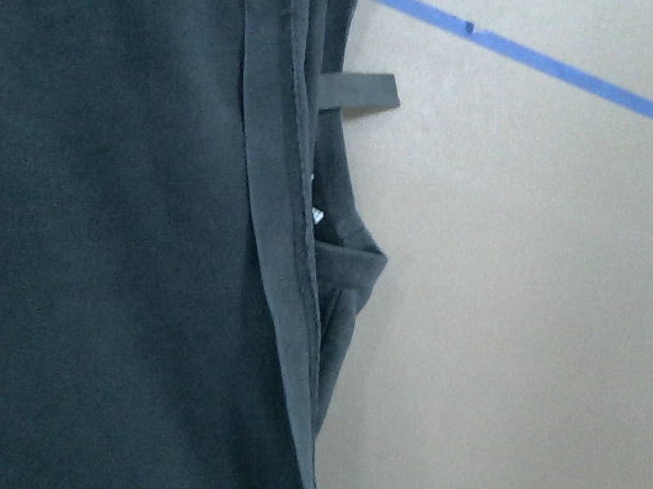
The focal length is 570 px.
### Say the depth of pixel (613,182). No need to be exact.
About 296 millimetres

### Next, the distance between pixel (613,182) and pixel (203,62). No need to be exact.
About 213 millimetres

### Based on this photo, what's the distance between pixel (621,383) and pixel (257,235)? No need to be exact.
About 190 millimetres

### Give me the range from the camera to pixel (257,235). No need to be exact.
About 228 millimetres

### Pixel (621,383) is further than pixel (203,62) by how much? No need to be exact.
About 44 millimetres

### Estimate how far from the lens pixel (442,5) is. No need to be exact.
About 288 millimetres

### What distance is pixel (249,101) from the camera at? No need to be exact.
About 236 millimetres

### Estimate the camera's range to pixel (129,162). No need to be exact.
About 223 millimetres

